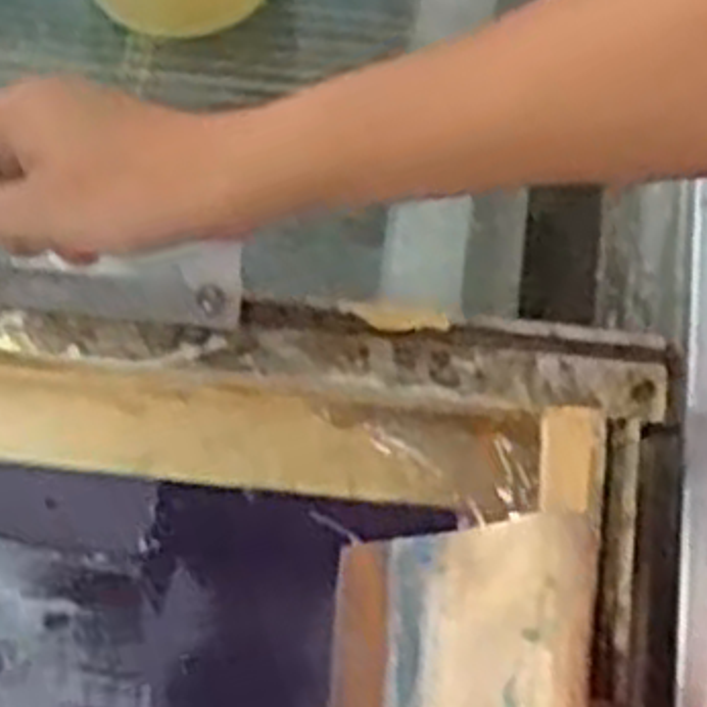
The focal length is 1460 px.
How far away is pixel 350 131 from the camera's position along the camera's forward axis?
50.0cm

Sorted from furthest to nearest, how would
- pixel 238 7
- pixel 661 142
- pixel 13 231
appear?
pixel 238 7, pixel 13 231, pixel 661 142

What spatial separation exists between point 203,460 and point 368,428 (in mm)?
69

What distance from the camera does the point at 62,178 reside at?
53.9 cm

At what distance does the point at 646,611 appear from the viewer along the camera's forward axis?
0.58m

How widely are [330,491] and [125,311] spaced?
0.11 metres

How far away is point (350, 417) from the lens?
0.60 m

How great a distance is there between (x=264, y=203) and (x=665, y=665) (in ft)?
0.80

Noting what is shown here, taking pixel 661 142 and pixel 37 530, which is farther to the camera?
pixel 37 530

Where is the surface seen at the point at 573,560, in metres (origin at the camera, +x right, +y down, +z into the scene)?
(0.075, 0.071, 0.494)

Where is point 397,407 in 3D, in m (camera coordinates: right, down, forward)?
(0.018, 0.022, 0.600)

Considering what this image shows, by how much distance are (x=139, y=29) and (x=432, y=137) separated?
0.30 metres

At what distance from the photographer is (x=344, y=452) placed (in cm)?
60.1

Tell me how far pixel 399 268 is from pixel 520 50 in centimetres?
20.6

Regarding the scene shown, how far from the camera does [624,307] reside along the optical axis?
678 mm

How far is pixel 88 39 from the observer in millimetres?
750

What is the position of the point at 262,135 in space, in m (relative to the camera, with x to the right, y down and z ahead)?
(-0.032, -0.076, 0.512)

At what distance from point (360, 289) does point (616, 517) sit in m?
0.19

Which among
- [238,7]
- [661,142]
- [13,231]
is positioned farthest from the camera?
[238,7]

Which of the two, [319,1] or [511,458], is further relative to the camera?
[319,1]

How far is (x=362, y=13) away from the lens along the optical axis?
76.0cm

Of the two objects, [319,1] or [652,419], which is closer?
[652,419]

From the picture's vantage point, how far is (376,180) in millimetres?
522
